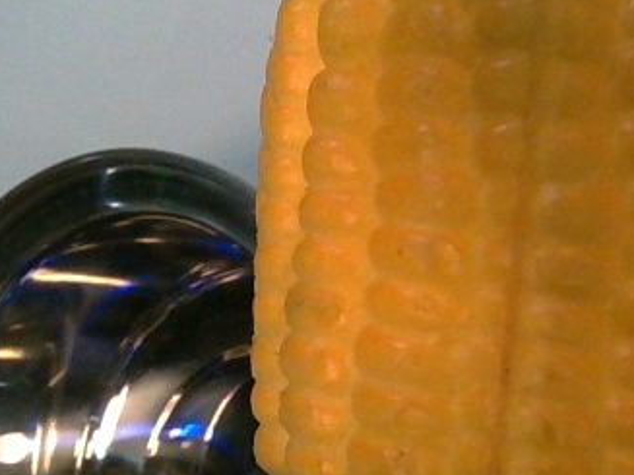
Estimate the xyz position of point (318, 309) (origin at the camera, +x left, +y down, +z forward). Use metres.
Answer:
(0.000, 0.006, 0.065)

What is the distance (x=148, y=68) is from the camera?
45.1 cm

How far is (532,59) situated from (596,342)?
0.02 metres

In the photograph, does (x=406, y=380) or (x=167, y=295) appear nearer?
(x=406, y=380)

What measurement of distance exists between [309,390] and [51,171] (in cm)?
23.2

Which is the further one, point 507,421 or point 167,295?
point 167,295

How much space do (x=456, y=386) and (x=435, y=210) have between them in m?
0.01

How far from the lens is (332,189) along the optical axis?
0.07 meters

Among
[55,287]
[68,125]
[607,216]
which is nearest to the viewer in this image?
[607,216]

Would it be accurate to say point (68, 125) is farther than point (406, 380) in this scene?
Yes

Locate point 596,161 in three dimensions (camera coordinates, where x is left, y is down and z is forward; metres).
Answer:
(-0.022, -0.006, 0.059)

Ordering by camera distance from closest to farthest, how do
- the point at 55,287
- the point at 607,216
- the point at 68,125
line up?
the point at 607,216, the point at 55,287, the point at 68,125

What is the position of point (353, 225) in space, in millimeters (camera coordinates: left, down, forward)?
(-3, -1, 65)

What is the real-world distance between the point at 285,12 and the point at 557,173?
0.097 feet

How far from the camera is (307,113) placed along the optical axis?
68 mm

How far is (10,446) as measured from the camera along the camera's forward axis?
320mm

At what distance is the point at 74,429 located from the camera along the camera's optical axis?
1.099ft

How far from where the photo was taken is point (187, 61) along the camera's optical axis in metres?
0.43

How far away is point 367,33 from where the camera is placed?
0.216ft

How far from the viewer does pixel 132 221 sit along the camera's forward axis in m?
0.28

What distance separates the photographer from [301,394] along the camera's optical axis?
66 mm
